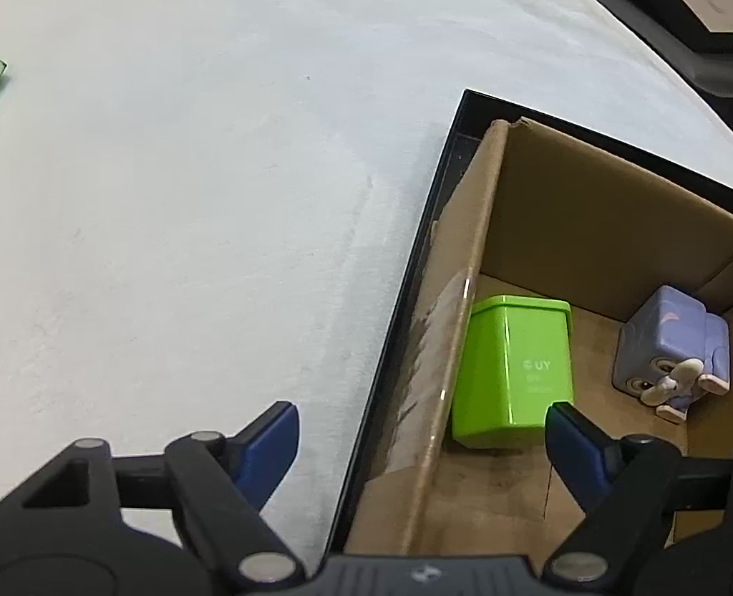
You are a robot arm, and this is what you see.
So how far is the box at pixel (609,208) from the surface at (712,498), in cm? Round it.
14 centimeters
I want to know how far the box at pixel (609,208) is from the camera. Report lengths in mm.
194 millimeters
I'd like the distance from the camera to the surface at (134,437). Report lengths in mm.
202 millimeters
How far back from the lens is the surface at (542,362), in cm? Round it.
18 centimeters
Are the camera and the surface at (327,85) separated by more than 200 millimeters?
yes
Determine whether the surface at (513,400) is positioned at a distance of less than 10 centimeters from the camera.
no
